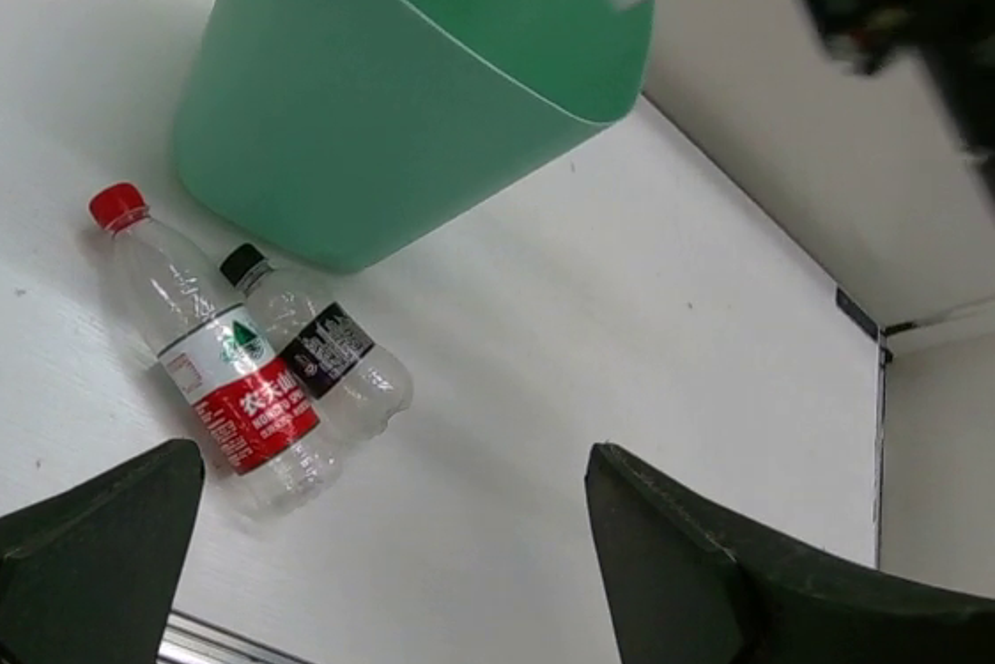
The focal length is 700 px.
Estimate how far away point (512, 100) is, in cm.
31.2
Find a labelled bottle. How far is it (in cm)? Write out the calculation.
Location: (193, 323)
Edge pixels: (103, 190), (312, 495)
Apparent size = sqrt((312 - 103)^2 + (495 - 190)^2) = 370 px
Real size: about 22.6 cm
Distance = focal length * real size / apparent size = 700 * 22.6 / 370 = 42.8 cm
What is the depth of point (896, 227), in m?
0.878
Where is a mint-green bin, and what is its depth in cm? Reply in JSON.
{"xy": [376, 87], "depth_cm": 32.4}
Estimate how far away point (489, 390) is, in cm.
59.3
